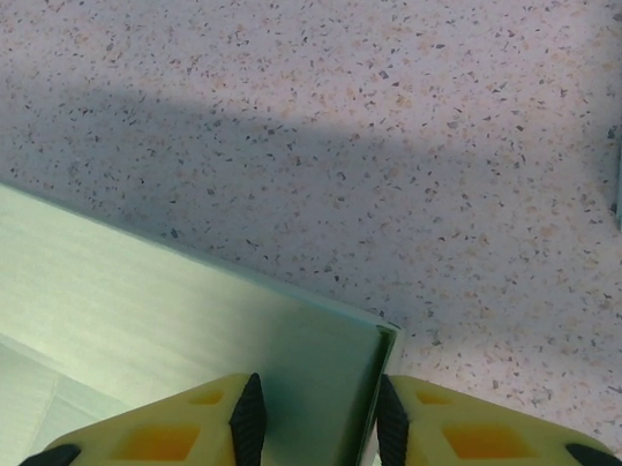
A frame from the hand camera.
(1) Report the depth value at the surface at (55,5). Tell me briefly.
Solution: The camera is 265 mm from the surface at (55,5).
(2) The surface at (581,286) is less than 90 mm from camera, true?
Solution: No.
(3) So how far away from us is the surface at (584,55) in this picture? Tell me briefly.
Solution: Around 190 mm.
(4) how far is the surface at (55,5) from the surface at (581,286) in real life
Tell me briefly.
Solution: Close to 313 mm.
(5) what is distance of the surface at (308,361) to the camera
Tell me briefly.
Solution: Somewhere near 92 mm.
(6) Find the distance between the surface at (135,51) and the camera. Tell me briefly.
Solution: Close to 245 mm.
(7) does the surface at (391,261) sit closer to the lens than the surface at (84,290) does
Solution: No.
